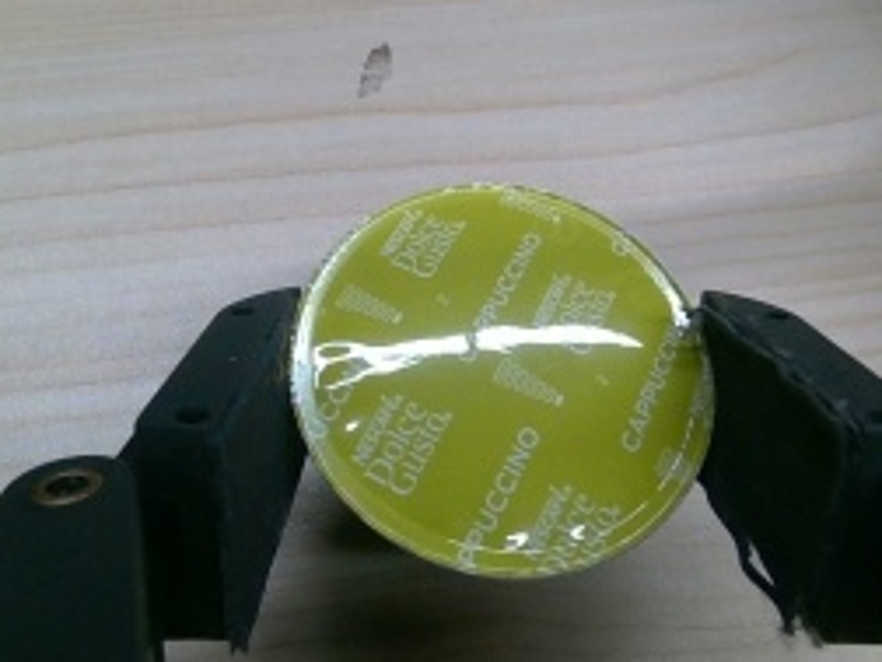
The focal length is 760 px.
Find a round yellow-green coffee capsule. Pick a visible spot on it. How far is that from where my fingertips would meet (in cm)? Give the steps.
Where the fingertips would meet: at (502, 362), depth ≈ 11.4 cm
Round yellow-green coffee capsule: at (505, 397), depth ≈ 8.3 cm
Forward = object depth - fingertip depth = 8.3 - 11.4 = -3.1 cm
Right of the fingertips ≈ -0.2 cm
Down from the fingertips ≈ 0.2 cm
Straight-line distance = √(forward² + right² + down²) = √((-3.1)² + (-0.2)² + 0.2²) = 3.1 cm
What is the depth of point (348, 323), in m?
0.088
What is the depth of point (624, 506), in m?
0.079
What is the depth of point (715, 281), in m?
0.145
